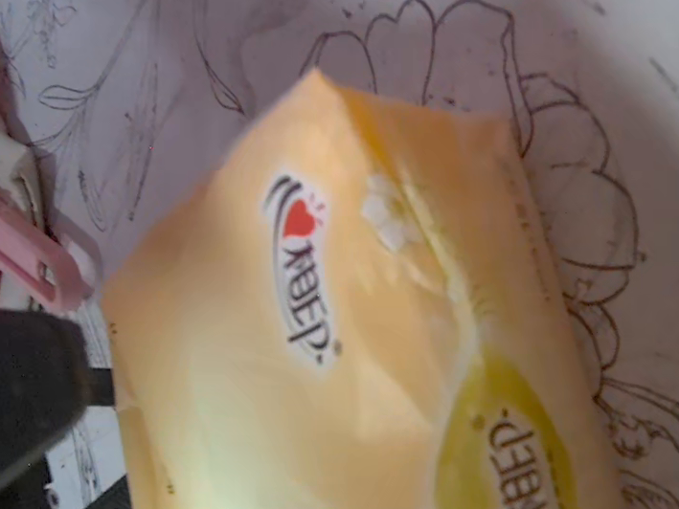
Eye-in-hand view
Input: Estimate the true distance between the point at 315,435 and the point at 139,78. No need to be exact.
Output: 17 centimetres
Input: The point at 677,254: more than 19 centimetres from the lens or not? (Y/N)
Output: N
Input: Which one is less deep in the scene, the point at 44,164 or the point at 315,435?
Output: The point at 315,435
